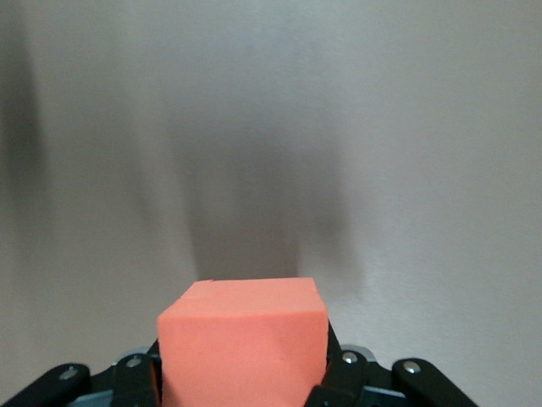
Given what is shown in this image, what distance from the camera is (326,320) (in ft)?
0.378

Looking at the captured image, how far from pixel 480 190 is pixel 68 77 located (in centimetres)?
30.4

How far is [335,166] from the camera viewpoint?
22.1 cm

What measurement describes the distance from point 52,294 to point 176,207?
0.375ft

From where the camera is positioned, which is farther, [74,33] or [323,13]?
[74,33]

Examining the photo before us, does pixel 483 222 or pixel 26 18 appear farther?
pixel 26 18

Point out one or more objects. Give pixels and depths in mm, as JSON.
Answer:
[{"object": "orange block", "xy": [241, 351], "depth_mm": 114}]

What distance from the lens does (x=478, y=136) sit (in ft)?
0.694

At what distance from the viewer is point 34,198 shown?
244 millimetres

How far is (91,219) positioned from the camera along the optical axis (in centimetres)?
23.9

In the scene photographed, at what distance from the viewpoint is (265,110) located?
0.750 feet

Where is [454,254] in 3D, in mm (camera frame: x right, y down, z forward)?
(117, 32, 209)

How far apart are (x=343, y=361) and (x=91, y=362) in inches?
8.09

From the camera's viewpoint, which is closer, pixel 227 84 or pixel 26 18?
pixel 227 84

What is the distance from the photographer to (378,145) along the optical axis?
8.61 inches

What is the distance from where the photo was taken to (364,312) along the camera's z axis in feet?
0.701

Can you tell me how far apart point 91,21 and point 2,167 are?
5.12 inches

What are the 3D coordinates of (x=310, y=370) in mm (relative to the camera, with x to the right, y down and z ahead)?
(13, 58, 114)
